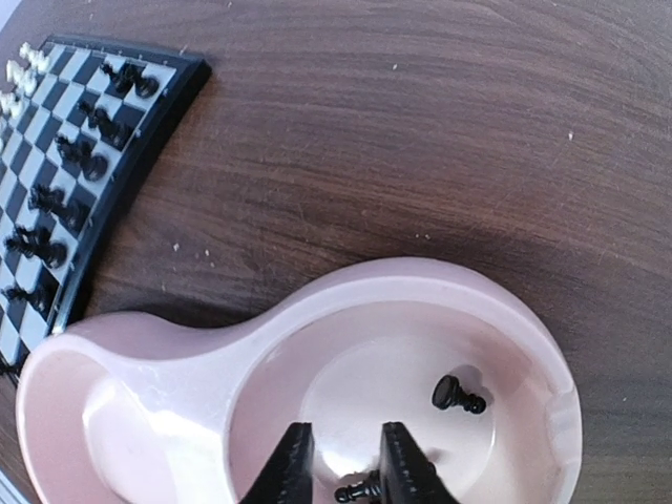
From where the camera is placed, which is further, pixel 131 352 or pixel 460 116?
pixel 460 116

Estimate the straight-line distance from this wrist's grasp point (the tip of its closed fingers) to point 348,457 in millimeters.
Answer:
70

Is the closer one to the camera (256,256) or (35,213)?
(256,256)

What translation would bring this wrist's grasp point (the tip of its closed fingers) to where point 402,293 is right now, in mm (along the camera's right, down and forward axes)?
(17, -41, 17)

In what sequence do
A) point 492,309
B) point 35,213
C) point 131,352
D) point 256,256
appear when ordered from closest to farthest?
point 492,309
point 131,352
point 256,256
point 35,213

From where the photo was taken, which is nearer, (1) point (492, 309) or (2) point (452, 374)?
(1) point (492, 309)

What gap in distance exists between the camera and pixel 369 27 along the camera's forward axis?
19.4cm

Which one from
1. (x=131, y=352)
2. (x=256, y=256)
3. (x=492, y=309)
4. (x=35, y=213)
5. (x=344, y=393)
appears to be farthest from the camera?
(x=35, y=213)

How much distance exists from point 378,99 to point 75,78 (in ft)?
0.851

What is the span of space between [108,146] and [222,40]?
107 millimetres

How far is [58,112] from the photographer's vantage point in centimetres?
21.6

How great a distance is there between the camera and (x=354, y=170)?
177mm

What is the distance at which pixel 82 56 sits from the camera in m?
0.227

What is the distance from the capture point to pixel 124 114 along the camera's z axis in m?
0.195

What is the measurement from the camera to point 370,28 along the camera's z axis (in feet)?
0.635

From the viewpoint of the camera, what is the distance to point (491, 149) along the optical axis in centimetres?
16.7

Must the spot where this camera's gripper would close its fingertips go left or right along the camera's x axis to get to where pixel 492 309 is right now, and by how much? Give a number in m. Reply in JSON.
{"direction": "right", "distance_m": 0.045}

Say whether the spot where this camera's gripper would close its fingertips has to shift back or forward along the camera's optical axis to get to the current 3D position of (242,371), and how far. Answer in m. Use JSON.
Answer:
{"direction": "forward", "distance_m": 0.023}

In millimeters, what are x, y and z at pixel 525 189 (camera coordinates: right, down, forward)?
(92, -30, 160)

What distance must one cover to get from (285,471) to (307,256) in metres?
0.115

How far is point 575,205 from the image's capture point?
15.4 centimetres

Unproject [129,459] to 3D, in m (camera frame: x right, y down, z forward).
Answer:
(-0.126, 0.125, 0.160)

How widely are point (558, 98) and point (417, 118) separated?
86mm

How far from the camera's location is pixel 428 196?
168mm

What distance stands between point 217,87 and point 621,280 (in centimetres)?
25.9

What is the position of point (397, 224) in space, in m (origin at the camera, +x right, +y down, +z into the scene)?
(0.026, -0.012, 0.168)

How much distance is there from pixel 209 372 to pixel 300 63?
17.7cm
